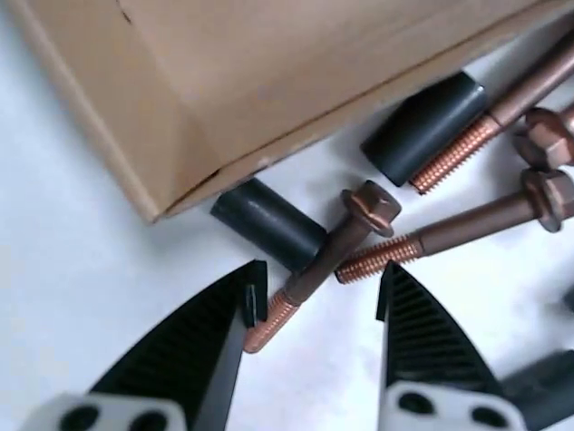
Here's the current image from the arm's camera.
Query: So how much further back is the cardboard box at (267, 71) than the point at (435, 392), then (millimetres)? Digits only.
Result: 67
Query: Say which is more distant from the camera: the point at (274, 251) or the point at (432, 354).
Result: point at (274, 251)
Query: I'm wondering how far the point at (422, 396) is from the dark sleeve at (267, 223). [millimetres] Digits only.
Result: 76
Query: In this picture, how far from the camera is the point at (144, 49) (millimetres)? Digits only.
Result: 141
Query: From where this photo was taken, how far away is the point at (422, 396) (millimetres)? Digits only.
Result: 78
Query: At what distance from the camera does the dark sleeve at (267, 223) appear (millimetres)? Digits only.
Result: 139
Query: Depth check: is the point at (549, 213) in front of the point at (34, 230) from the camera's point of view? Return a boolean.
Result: true
